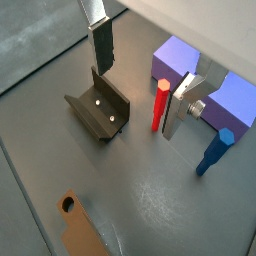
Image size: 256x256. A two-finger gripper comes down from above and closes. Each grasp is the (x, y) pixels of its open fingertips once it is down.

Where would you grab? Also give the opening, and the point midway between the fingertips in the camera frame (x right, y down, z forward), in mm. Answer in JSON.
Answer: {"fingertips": [[204, 137], [228, 163]], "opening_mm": 45, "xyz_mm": [146, 27, 248]}

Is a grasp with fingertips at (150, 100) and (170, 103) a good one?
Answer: Yes

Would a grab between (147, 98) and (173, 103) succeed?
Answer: Yes

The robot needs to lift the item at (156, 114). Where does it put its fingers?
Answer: [[149, 97], [171, 104]]

